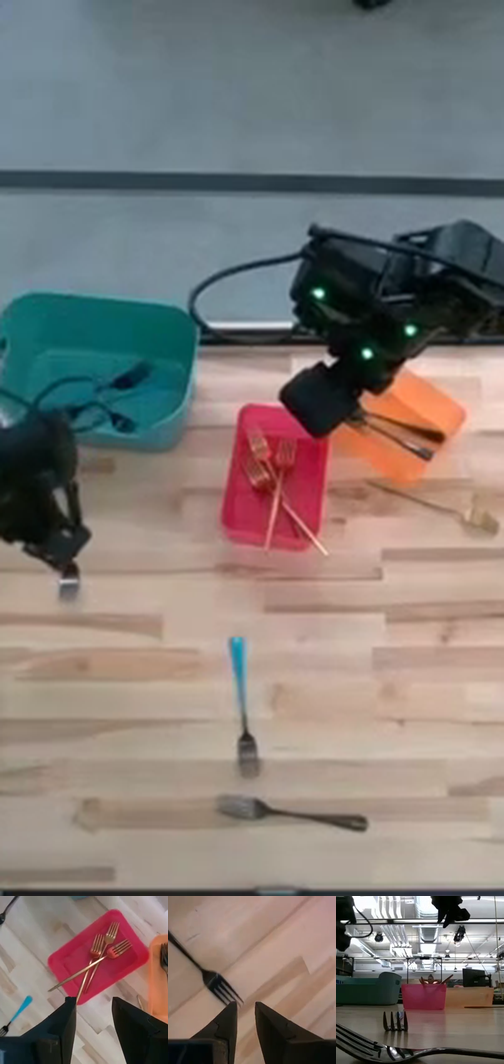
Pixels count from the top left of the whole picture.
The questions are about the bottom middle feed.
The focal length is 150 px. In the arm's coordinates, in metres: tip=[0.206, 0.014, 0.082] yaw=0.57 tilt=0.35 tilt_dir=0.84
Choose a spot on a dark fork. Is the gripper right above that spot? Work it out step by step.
Dark fork: at (211, 979)
Going straight down, the gripper lands at: (217, 979)
Error right in the image ≈ -0.008 m
Error up in the image ≈ 0.000 m
Image right, in the arm's axes = (cos(yaw), sin(yaw)) = (cos(0.57), sin(0.57)) = (0.842, 0.540)
Image up, in the arm's axes = (-sin(yaw), cos(yaw)) = (-0.540, 0.842)
Move = error right · image right + error up · image up = -0.008 · (0.842, 0.540) + 0.000 · (-0.540, 0.842) = (-0.007, -0.004) m
Goal = tip + move = (0.206, 0.014) + (-0.007, -0.004) = (0.199, 0.010) m
Length of the move = √((-0.007)² + (-0.004)²) = 0.008 m
Lined up (within 0.02 m)? 0.008 < 0.02, so yes
